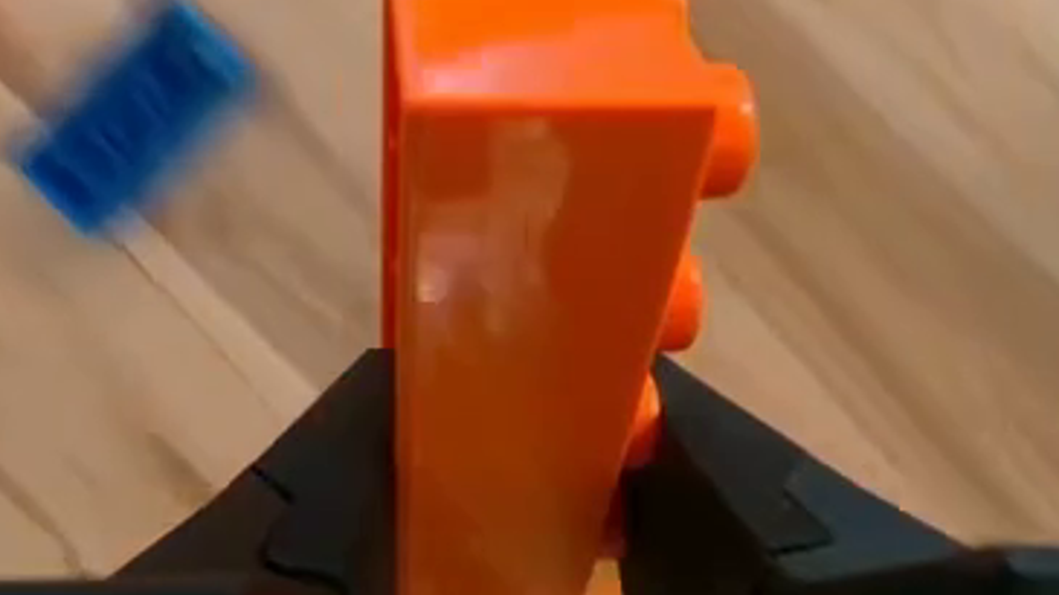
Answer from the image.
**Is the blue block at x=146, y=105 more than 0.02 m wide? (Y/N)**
Y

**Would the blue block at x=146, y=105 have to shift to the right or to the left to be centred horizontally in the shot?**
Right

